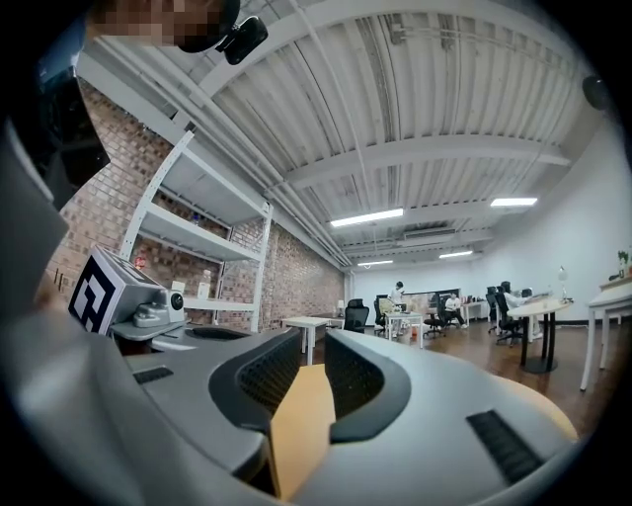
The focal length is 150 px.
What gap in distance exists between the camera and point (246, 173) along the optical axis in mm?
1863

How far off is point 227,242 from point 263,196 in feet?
4.989

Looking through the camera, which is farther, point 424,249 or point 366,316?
point 424,249

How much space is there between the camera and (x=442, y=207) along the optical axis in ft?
7.975

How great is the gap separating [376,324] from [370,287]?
124.6 centimetres

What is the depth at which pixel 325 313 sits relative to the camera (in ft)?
12.858

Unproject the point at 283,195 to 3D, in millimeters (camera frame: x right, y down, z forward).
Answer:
(-477, -845, 2085)

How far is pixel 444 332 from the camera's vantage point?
3.006 metres

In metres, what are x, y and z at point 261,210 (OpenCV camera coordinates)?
(-0.497, -0.375, 1.273)

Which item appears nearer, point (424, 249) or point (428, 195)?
point (428, 195)

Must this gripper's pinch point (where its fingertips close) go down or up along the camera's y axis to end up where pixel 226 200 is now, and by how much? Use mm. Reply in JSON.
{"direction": "up", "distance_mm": 491}

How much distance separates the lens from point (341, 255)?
177.63 inches

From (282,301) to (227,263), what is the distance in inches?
47.18

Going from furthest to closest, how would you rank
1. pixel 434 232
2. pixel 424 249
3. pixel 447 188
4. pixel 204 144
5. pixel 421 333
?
pixel 424 249 → pixel 434 232 → pixel 421 333 → pixel 447 188 → pixel 204 144

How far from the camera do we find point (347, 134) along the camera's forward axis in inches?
59.30

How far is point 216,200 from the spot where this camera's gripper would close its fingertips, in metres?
1.391

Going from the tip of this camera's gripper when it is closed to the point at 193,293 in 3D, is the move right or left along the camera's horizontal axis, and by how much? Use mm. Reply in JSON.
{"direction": "left", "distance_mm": 1154}

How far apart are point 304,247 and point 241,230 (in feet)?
5.441

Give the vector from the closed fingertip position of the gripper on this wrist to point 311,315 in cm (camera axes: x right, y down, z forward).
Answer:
(-10.1, 137.8, 311.5)

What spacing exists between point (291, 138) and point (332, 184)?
3.240ft

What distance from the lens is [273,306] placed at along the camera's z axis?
6.999ft

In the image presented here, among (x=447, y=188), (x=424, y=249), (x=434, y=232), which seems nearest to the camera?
(x=447, y=188)

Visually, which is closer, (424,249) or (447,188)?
(447,188)

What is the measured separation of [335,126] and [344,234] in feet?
9.404

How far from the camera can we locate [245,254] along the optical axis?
1073 mm

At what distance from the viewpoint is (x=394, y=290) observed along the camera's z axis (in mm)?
4093

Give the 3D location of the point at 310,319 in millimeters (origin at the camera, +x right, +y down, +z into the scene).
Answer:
(-102, 1182, 2491)
